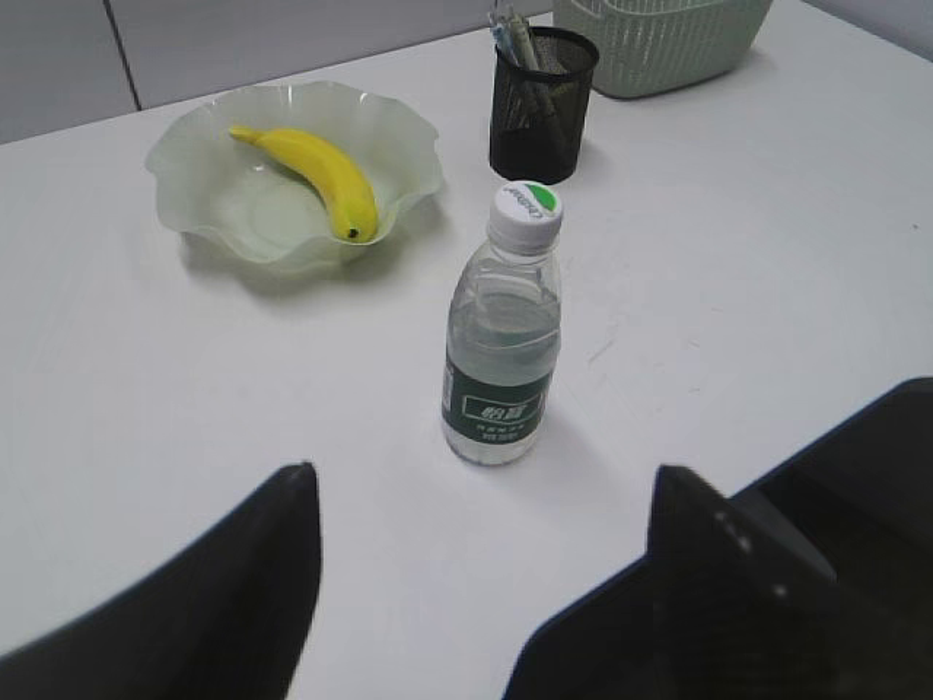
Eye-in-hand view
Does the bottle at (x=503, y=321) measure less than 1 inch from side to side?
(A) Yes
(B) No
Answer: B
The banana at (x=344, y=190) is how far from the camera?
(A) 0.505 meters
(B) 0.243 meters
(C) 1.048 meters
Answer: A
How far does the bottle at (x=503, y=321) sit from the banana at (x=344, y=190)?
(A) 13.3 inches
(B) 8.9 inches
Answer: B
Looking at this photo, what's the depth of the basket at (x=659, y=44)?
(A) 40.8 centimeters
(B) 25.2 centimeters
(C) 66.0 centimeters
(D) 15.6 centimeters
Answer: C
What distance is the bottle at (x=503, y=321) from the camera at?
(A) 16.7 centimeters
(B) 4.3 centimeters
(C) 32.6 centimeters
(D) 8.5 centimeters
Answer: C
